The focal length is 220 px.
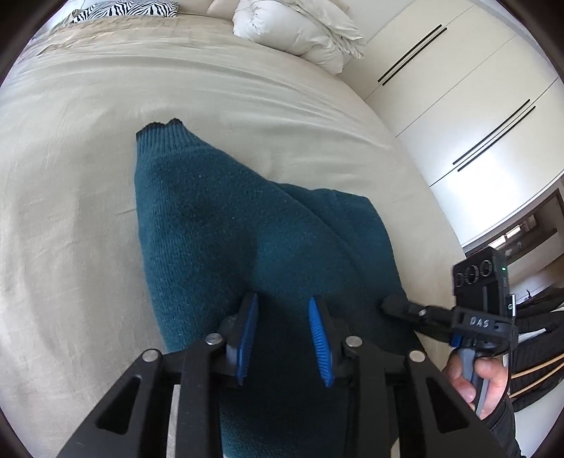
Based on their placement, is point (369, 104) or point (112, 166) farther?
point (369, 104)

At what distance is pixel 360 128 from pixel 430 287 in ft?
1.656

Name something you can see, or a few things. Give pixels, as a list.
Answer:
- zebra cushion (127, 8)
- bed (71, 211)
- cream wardrobe (476, 116)

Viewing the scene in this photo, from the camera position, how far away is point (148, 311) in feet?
0.399

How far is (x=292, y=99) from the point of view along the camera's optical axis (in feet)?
1.366

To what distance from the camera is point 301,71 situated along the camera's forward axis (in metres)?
0.627

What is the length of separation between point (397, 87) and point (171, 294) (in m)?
2.200

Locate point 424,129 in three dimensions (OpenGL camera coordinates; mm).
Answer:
(1168, 933, -1297)

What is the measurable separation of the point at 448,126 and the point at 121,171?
1.940m

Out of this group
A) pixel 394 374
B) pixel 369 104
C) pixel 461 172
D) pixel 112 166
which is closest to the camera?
pixel 394 374

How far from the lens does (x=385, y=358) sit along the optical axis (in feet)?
0.218

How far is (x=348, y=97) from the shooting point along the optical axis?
78.0 cm

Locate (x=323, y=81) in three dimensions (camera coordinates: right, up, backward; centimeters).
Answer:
(18.1, 69.2, -71.8)

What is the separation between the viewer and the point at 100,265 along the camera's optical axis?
0.370 feet

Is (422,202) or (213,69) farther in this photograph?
(422,202)

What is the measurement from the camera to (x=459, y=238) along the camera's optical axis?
1253 mm

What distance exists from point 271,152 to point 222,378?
0.877 feet

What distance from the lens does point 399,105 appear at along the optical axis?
1404 mm
